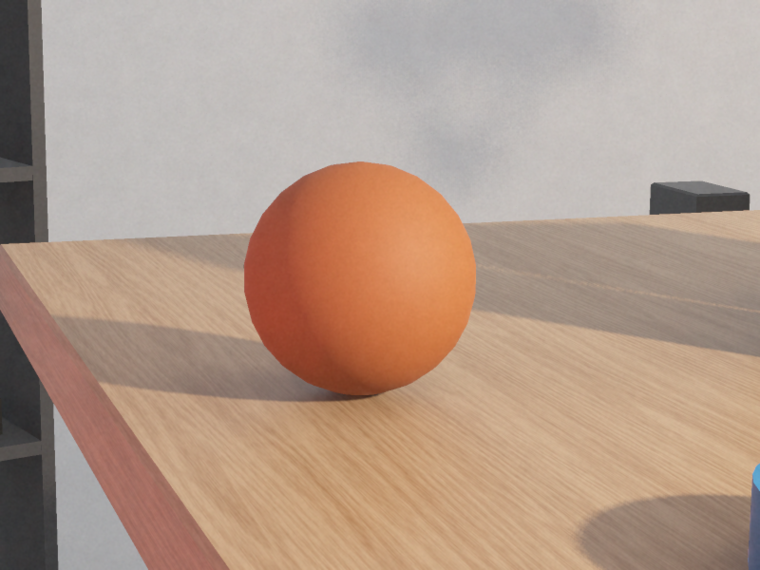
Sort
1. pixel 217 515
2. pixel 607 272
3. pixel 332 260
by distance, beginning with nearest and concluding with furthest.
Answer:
pixel 217 515
pixel 332 260
pixel 607 272

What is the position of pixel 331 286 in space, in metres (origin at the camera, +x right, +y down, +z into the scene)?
(-0.013, 0.000, 0.439)

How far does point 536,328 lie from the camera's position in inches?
22.18

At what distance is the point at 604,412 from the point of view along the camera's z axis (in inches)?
18.00

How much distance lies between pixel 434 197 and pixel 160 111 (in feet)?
12.307

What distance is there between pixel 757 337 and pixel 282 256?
0.188 meters

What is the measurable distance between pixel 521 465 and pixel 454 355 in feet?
0.383

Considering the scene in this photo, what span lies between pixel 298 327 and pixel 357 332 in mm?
17

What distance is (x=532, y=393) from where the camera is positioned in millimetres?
477

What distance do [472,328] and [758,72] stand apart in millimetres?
3425

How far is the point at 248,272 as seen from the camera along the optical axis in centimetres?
46.0

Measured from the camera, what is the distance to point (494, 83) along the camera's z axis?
13.008ft

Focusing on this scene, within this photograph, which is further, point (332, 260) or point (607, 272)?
point (607, 272)

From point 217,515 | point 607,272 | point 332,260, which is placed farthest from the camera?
point 607,272

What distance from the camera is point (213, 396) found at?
470 mm

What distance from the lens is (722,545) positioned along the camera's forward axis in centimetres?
35.3

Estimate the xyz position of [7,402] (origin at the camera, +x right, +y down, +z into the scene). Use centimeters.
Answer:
(-42.7, 13.4, 188.2)

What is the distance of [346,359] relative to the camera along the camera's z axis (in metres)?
0.447

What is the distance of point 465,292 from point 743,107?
138.95 inches

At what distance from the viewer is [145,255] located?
69.8 cm

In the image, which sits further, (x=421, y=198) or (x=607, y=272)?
(x=607, y=272)

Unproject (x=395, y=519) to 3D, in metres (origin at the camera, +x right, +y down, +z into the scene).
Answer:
(0.004, 0.052, 0.368)
